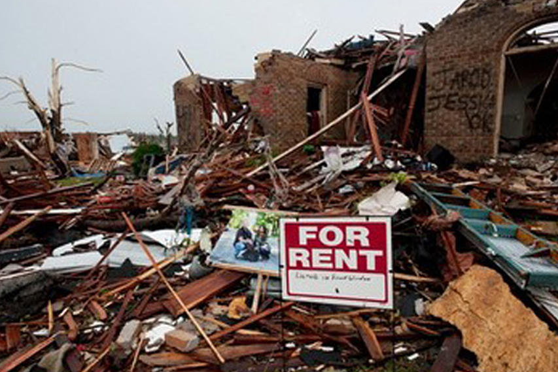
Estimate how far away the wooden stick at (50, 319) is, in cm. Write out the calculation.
Endpoints: (49, 301), (50, 332)
Real size ≈ 31.9 cm
Size in pixels = √((50 − 49)² + (332 − 301)²) = 31 px
Focal length ≈ 310 px
Depth = focal length × real size ÷ size in pixels = 310 × 31.9 ÷ 31 = 319.0 cm
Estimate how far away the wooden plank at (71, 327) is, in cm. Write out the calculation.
Endpoints: (66, 311), (75, 339)
Real size ≈ 28.0 cm
Size in pixels = √((75 − 66)² + (339 − 311)²) = 29 px
Depth = focal length × real size ÷ size in pixels = 310 × 28.0 ÷ 29 = 299.3 cm
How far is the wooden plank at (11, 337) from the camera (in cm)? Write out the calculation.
Endpoints: (11, 324), (12, 349)
Real size ≈ 23.9 cm
Size in pixels = √((12 − 11)² + (349 − 324)²) = 25 px
Depth = focal length × real size ÷ size in pixels = 310 × 23.9 ÷ 25 = 296.4 cm
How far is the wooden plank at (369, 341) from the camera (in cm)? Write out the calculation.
Endpoints: (357, 316), (380, 360)
Real size ≈ 41.9 cm
Size in pixels = √((380 − 357)² + (360 − 316)²) = 50 px
Depth = focal length × real size ÷ size in pixels = 310 × 41.9 ÷ 50 = 259.8 cm
